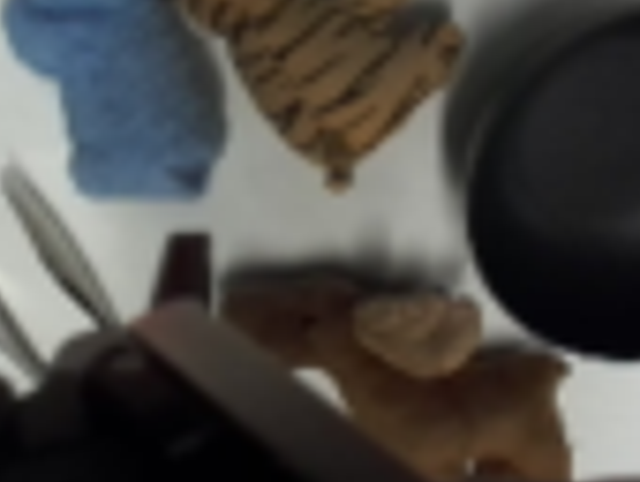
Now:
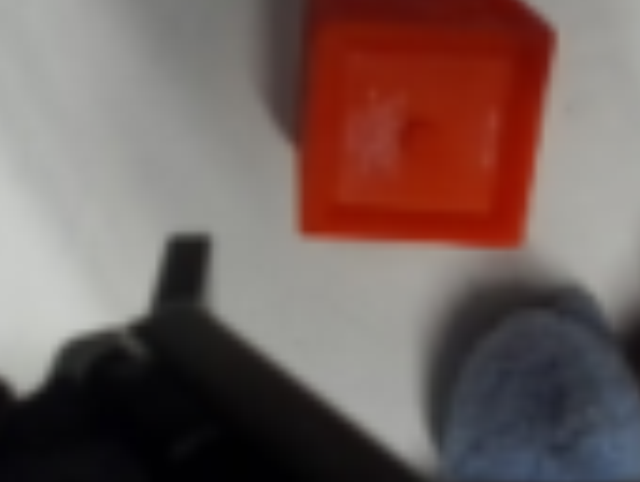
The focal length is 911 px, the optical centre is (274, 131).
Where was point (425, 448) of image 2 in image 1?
out of view
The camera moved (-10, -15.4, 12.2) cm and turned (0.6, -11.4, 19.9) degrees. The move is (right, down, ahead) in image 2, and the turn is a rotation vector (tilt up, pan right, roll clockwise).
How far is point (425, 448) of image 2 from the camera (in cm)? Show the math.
In image 1: out of view, so can't triangulate
Depth: about 30.6 cm
